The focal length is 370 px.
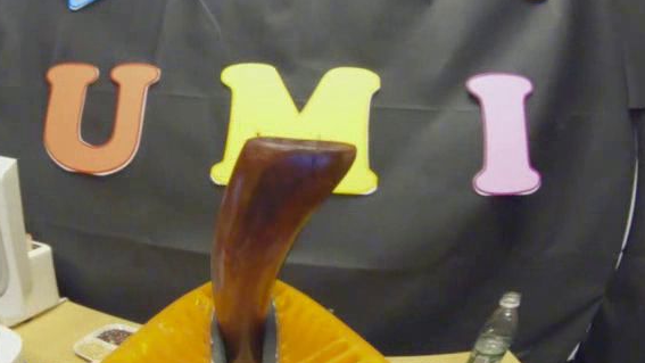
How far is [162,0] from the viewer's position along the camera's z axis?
710 mm

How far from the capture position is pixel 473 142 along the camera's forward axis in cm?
74.1

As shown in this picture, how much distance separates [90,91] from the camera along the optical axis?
697 mm

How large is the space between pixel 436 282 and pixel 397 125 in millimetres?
394

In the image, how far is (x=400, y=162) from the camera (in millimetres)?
753

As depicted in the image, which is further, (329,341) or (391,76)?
(391,76)

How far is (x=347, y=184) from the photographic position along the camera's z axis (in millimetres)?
752

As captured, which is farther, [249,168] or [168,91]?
[168,91]

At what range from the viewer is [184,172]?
0.736 m

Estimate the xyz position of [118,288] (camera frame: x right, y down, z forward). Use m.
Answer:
(-0.448, 0.296, 0.717)

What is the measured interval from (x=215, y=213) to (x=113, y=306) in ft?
1.215

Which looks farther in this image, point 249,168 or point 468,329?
point 468,329

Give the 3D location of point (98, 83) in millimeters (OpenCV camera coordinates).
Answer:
(-511, -251, 700)

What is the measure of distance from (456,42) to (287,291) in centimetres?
79.9

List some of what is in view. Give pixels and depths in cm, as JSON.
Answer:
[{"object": "plastic bottle", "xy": [493, 333], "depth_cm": 47.7}]

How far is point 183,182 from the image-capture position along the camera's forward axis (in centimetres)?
73.5

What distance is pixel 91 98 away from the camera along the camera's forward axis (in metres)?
0.699

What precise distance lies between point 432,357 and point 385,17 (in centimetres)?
82.5
